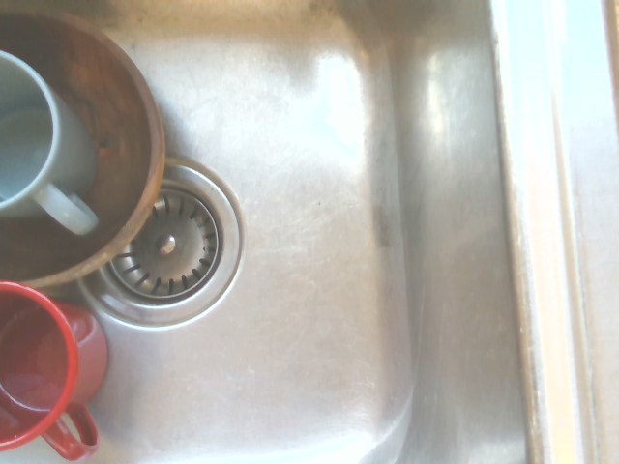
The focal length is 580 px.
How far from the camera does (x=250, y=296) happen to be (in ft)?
1.290

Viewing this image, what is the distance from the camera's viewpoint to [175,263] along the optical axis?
0.394m

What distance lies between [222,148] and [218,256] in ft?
0.243

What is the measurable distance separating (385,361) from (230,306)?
110mm

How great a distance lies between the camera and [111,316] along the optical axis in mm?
393

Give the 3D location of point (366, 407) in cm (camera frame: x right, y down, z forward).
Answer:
(3.7, 12.1, 39.2)

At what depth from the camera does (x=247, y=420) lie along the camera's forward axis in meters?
0.388

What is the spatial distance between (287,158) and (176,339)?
143 millimetres

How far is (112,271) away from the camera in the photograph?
39.4cm

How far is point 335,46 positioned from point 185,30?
103mm

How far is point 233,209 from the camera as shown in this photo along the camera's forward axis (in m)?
0.397

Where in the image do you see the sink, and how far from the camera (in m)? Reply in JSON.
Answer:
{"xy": [309, 242], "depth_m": 0.397}

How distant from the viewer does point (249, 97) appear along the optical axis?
402 millimetres

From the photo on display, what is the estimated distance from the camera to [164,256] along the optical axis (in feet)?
1.295

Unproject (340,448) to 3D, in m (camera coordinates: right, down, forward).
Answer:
(0.020, 0.146, 0.389)
